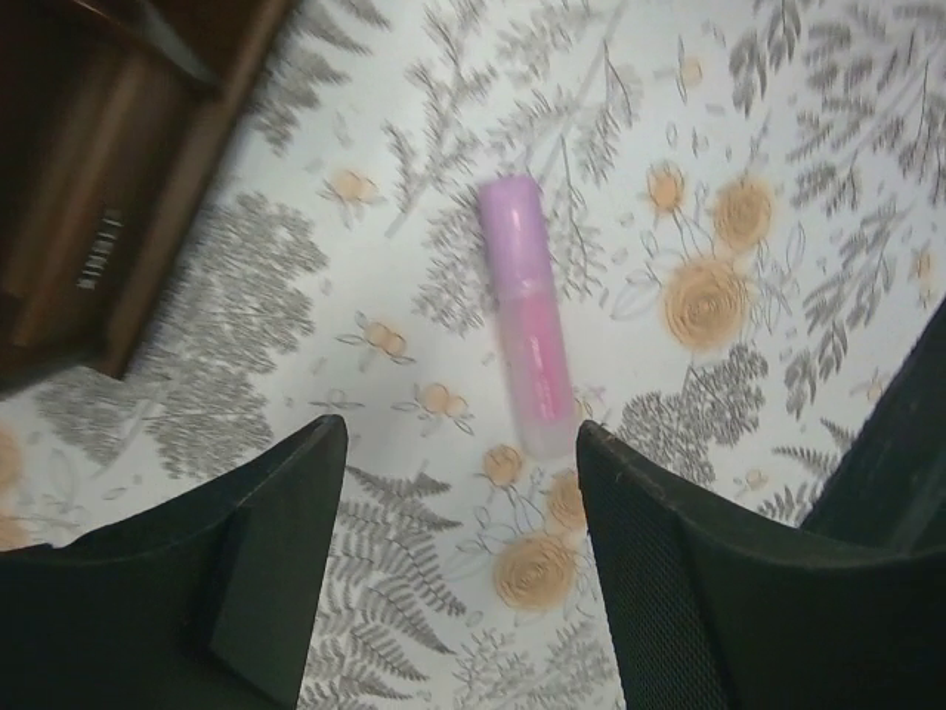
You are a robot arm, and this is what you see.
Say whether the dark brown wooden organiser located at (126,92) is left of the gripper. Yes.
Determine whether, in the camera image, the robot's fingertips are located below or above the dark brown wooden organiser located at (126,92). Below.
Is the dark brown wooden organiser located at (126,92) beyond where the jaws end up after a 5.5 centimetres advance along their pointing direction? Yes.
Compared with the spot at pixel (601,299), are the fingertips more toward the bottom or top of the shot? Bottom.
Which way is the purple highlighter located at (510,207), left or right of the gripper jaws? Right.
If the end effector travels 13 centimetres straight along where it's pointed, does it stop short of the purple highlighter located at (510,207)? No.
